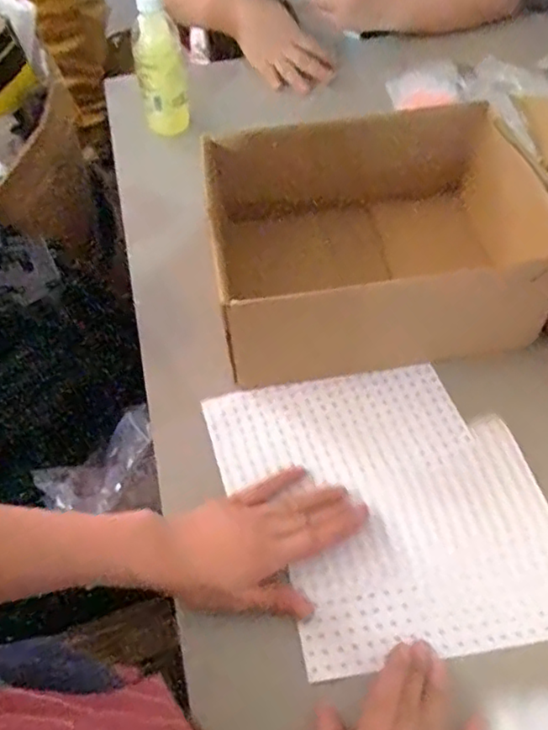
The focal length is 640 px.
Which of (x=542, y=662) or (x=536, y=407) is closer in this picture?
(x=542, y=662)

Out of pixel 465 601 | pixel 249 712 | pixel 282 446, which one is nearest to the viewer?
pixel 249 712

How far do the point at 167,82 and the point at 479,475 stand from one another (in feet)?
1.96

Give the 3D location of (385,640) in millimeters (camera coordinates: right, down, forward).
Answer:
(87, 217, 498)

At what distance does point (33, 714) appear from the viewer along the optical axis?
229 millimetres

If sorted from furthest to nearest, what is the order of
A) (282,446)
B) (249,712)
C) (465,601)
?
(282,446)
(465,601)
(249,712)

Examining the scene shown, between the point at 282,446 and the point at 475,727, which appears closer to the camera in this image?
the point at 475,727

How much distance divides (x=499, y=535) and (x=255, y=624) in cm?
21.8

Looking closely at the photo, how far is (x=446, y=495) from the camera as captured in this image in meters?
0.56

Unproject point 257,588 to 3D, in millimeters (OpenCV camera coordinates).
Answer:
(-13, 177, 500)

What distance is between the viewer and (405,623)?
19.89 inches

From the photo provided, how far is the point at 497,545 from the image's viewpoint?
53.5 centimetres

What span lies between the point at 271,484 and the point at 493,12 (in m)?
0.86

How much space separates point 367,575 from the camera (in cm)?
52.7

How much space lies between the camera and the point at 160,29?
2.502 ft

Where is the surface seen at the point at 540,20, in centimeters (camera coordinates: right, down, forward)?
(40.4, -52.0, 99.0)

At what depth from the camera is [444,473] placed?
579mm

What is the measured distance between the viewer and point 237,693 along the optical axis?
466mm

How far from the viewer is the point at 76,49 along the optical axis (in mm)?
1642

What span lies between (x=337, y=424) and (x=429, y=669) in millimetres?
223

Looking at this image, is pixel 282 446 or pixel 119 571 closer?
pixel 119 571

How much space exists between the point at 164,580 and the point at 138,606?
0.03 m

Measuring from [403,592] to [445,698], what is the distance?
8.2 cm
